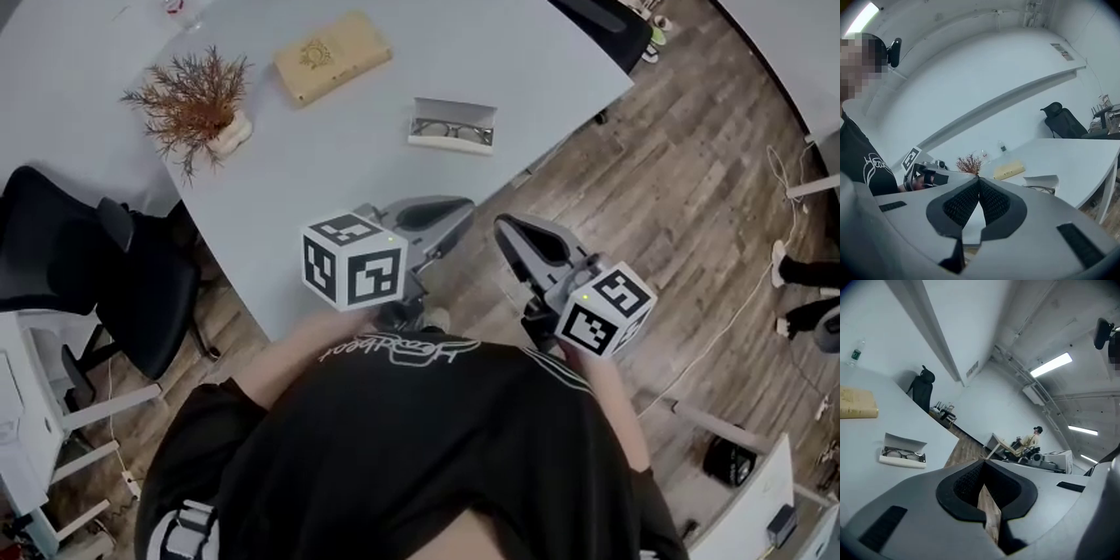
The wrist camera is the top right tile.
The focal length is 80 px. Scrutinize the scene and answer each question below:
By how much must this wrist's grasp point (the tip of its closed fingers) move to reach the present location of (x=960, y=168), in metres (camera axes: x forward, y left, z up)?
(0.501, 0.142, -0.164)

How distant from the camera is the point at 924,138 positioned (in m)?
1.150

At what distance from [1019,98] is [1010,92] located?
193 millimetres

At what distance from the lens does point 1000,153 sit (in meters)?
1.140

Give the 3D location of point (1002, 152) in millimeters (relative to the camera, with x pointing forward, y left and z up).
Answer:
(1080, -303, -165)

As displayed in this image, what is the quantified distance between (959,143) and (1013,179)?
91.7cm

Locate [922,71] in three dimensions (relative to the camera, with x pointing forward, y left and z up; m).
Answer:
(1.155, 1.150, 1.358)

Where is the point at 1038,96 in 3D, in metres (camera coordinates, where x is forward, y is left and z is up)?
(1.037, -0.903, 0.673)

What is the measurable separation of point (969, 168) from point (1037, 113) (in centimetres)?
120.2

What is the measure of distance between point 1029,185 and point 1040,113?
1161 mm

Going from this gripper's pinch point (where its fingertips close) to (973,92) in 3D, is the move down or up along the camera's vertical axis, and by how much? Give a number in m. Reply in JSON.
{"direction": "up", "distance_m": 0.705}

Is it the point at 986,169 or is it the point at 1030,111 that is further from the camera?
the point at 1030,111

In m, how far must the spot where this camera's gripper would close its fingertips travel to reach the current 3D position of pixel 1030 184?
0.376

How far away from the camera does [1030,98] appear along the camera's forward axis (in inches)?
41.63

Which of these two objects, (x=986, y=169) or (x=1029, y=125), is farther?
(x=1029, y=125)

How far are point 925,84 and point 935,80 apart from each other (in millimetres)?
231

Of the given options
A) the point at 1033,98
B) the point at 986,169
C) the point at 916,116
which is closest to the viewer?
the point at 986,169

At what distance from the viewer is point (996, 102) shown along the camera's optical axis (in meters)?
1.119

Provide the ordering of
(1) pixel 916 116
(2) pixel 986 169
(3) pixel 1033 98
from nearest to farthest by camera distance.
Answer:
(2) pixel 986 169 < (3) pixel 1033 98 < (1) pixel 916 116

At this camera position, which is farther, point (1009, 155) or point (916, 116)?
point (916, 116)

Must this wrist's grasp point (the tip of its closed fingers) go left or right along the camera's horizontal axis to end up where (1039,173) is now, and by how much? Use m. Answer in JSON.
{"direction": "right", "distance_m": 0.336}

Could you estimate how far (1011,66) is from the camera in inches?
37.15

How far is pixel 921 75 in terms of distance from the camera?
1.158 m

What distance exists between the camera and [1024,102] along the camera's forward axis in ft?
3.521

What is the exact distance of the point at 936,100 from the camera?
111.7 centimetres

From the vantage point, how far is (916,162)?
0.168m

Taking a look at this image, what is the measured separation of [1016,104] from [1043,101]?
47.2cm
